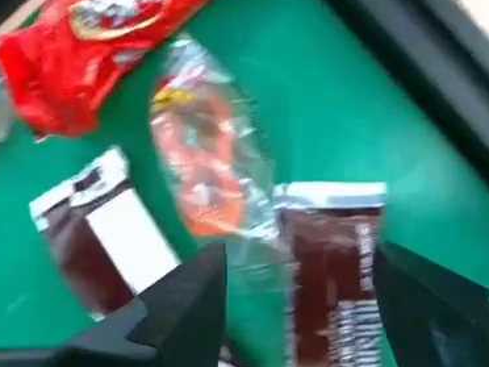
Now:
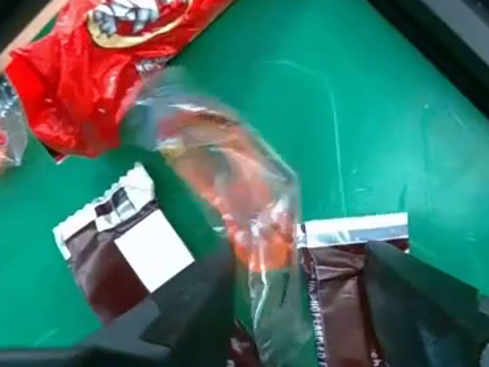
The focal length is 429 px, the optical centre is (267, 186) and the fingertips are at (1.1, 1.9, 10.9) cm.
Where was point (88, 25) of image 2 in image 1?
[71, 18]
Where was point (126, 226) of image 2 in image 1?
[100, 202]
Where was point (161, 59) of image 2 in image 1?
[137, 52]
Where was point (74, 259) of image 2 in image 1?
[49, 231]
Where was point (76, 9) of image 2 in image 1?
[60, 3]
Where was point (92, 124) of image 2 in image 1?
[73, 107]
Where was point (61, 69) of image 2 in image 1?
[44, 56]
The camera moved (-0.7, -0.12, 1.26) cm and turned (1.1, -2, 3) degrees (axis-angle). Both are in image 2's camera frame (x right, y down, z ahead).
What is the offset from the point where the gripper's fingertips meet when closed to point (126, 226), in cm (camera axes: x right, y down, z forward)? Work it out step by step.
In image 1: (100, 202)
Lens distortion: small
Without the rotation = (100, 202) rotated by (-1.1, 2, -3) degrees = (118, 218)
Shift in x = 118 - 126 = -8 px, too small to triangulate
Depth ~ 11.8 cm
Right of the camera = (x - centre x) * depth / focal length = (126 - 267) * 11.8 / 429 = -3.9 cm
Down from the camera = (y - centre y) * depth / focal length = (226 - 186) * 11.8 / 429 = 1.1 cm
From the fingertips = (right, down, depth) - fingertips = (-3.9, 1.1, 11.8) - (1.1, 1.9, 10.9) = (-5.0, -0.8, 0.9) cm
Is that point where the fingertips would close? maybe
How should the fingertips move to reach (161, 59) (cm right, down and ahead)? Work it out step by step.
In image 1: (137, 52)
Lens distortion: small
Without the rotation = (137, 52) rotated by (-1.1, 2, -3) degrees = (147, 69)
Shift in x = 147 - 161 = -14 px
Pixels from centre = 147 - 267 = -120 px
Depth = (focal length * move right - pixels from centre * move ahead) / shift = (429 * (-0.7) - (-120) * 1.26) / (-14) = (-300.3 - (-151.2)) / (-14) = -149.1 / (-14) = 10.7 cm
Right of the camera = (x - centre x) * depth / focal length = (161 - 267) * 10.7 / 429 = -2.6 cm
Down from the camera = (y - centre y) * depth / focal length = (59 - 186) * 10.7 / 429 = -3.2 cm
From the fingertips = (right, down, depth) - fingertips = (-2.6, -3.2, 10.7) - (1.1, 1.9, 10.9) = (-3.7, -5.1, -0.2) cm
Is that point where the fingertips would close? no
